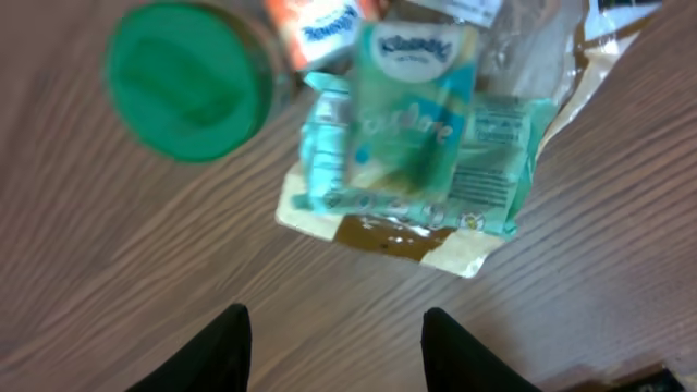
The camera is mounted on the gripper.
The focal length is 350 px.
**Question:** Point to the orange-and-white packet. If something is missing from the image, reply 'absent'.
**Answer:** (321, 22)

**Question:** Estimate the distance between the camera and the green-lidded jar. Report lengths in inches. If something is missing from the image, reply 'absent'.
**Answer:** 5.7 inches

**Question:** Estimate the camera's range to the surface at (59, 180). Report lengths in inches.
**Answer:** 10.6 inches

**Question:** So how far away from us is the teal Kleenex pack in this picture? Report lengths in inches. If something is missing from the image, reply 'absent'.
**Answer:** 5.9 inches

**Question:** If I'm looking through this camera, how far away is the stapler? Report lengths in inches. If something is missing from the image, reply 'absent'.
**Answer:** absent

